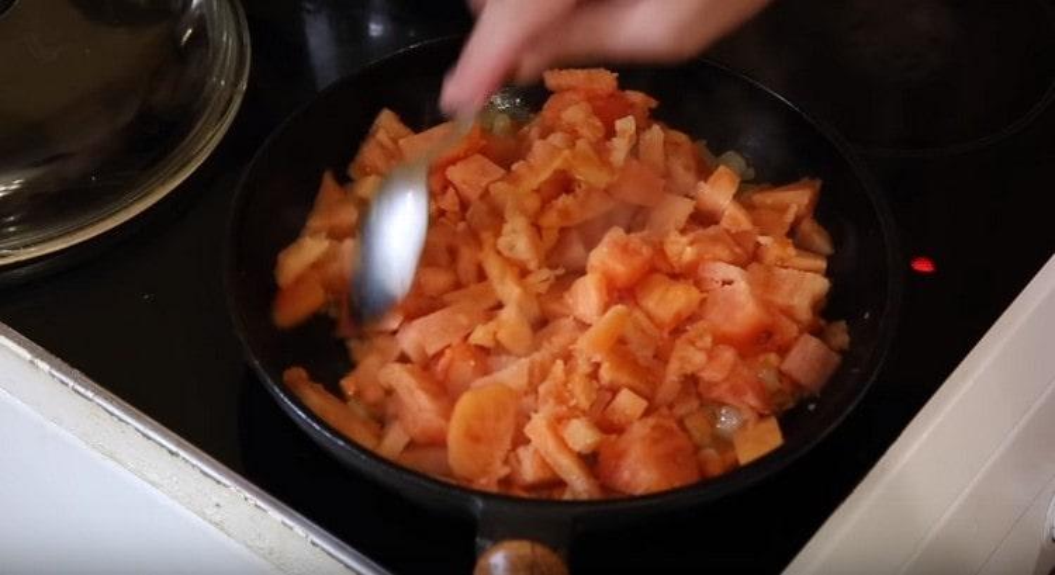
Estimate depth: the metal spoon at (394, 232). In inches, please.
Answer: 28.6
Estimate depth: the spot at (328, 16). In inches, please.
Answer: 32.7
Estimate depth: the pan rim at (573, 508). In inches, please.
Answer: 23.6
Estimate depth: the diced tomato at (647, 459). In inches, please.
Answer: 25.4
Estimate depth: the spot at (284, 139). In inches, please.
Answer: 28.6
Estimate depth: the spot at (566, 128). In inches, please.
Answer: 29.7
